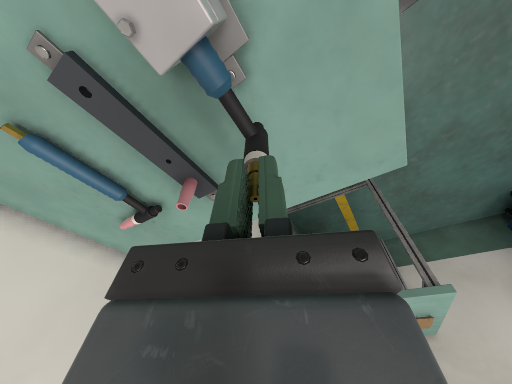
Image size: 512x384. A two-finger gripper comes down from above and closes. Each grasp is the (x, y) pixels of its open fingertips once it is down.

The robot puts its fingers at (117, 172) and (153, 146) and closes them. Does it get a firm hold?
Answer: No

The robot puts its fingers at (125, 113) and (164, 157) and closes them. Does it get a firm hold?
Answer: No

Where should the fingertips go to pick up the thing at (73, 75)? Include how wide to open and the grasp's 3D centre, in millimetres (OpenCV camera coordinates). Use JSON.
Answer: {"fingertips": [[131, 149], [163, 124]], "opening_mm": 64, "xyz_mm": [-135, -67, 224]}

